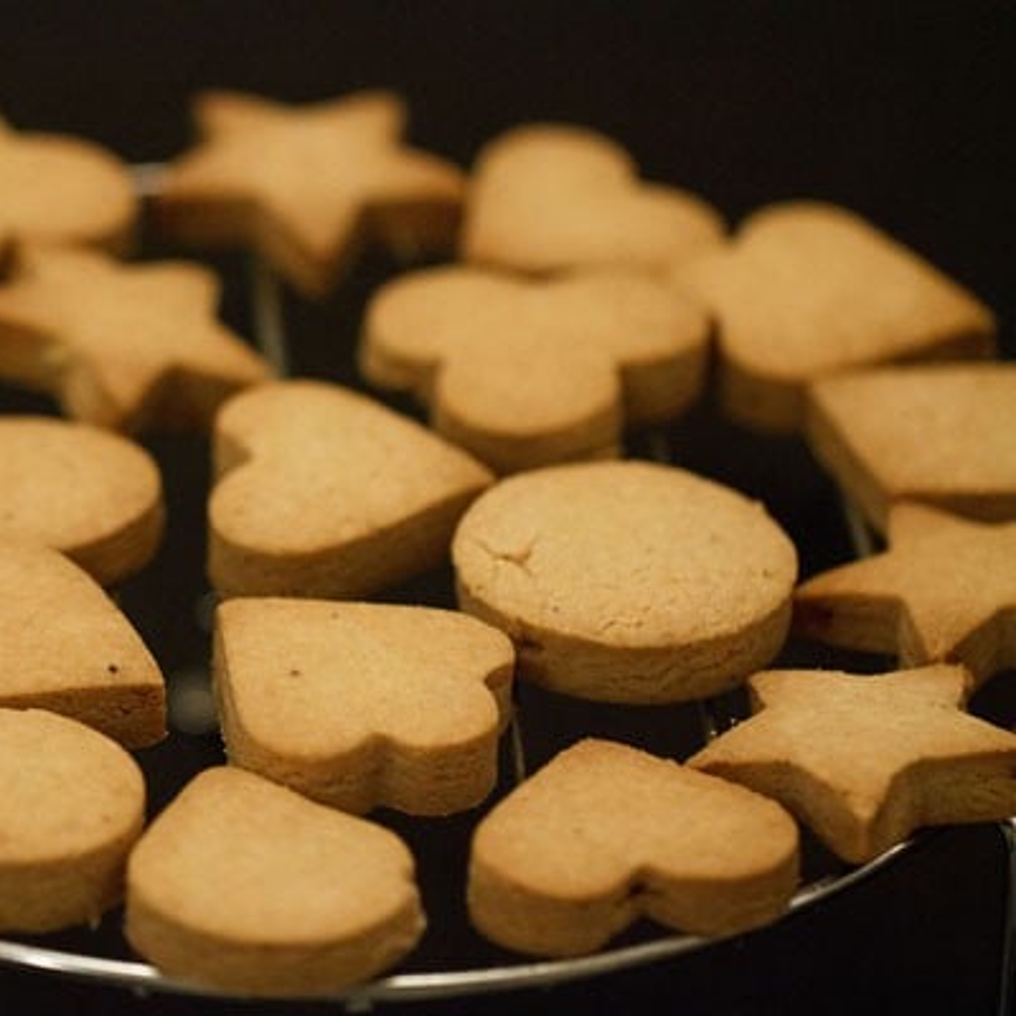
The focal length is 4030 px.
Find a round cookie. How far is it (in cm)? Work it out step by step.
Position in the image: (628, 580)
Edges: (453, 549), (788, 608)
Apparent size = √((788 - 453)² + (608 - 549)²) = 340 px
Actual size ≈ 4.3 cm
Depth = focal length × actual size / apparent size = 4030 × 4.3 / 340 = 51.0 cm
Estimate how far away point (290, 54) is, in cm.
71.0
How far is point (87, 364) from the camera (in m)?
0.56
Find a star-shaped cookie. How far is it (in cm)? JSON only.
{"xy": [107, 339], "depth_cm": 55.9}
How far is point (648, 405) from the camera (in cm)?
56.5
